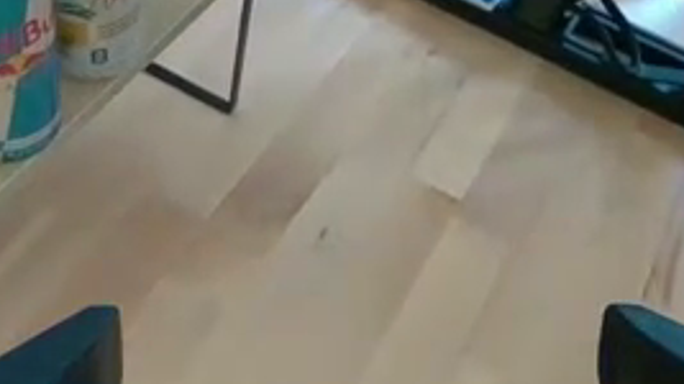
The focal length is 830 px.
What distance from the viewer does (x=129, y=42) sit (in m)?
0.42

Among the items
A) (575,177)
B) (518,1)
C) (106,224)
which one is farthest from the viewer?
(518,1)

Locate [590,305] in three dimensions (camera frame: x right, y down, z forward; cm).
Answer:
(17.0, 7.9, 58.6)

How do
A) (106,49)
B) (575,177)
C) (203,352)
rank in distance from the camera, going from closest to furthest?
(106,49) → (203,352) → (575,177)

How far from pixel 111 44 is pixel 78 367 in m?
0.35

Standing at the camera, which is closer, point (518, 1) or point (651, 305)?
point (651, 305)

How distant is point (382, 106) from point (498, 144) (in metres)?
0.10

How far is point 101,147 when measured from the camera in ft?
1.90

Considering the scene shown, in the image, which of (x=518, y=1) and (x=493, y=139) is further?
(x=518, y=1)

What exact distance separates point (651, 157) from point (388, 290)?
0.885 ft

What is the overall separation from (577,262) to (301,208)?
20.2cm

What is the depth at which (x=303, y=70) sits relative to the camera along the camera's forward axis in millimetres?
666

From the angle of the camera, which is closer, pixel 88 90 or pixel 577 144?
pixel 88 90

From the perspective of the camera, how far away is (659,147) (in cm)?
69.8

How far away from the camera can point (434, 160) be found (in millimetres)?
637

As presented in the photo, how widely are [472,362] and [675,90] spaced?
12.46 inches

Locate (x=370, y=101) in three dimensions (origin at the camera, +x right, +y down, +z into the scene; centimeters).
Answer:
(2.1, -7.2, 66.1)

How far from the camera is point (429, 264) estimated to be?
57.8cm

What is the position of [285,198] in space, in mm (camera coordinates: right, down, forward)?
(-41, 5, 586)

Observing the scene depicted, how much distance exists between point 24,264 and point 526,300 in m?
0.33

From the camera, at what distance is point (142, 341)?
49.9 cm

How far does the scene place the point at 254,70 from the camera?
0.66 m

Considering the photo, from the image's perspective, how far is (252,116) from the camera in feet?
2.06
